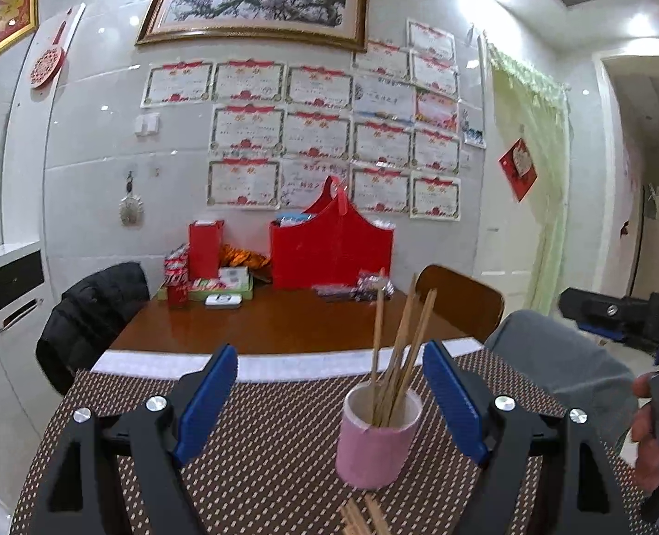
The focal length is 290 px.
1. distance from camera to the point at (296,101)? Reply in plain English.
Close to 37.5 inches.
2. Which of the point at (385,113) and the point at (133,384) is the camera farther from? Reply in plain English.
The point at (385,113) is the more distant one.
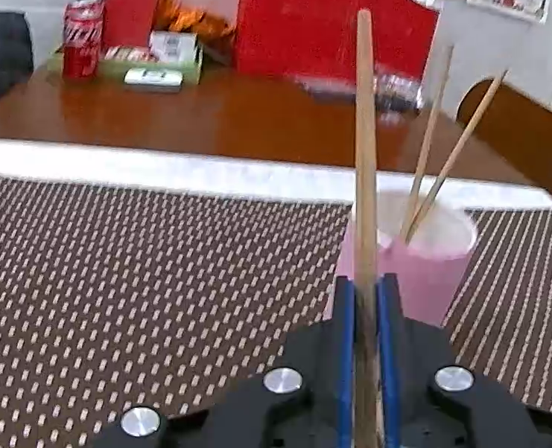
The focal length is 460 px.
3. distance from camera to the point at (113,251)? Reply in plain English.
Close to 14.5 inches.
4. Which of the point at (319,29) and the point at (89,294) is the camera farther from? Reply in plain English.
The point at (319,29) is the more distant one.
